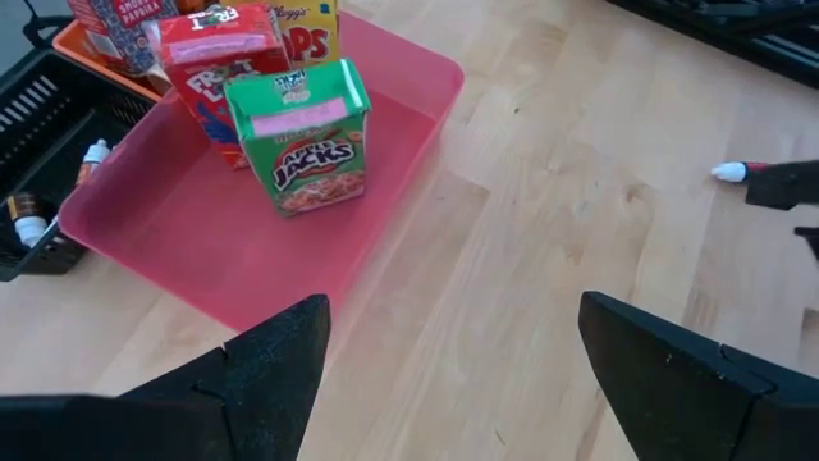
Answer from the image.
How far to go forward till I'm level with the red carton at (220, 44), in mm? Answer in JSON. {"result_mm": 167}
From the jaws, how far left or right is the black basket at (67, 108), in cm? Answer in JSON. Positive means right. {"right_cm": -29.8}
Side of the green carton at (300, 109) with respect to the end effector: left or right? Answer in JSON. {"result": "left"}
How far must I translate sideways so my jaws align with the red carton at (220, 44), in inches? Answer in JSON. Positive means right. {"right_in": -4.9}
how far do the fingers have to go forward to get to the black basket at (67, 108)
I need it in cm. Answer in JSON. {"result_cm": 25.8}
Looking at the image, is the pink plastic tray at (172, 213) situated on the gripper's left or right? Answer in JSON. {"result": "left"}
